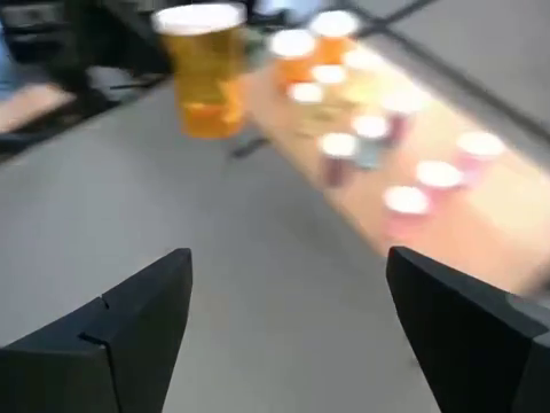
pixel x=397, y=388 distance from viewpoint: 0.44 m.
pixel x=405, y=33 range from camera: 0.73 m.
pixel x=307, y=277 distance to camera: 0.51 m.
pixel x=170, y=49 range from camera: 0.19 m.
camera range to pixel x=340, y=195: 0.40 m.
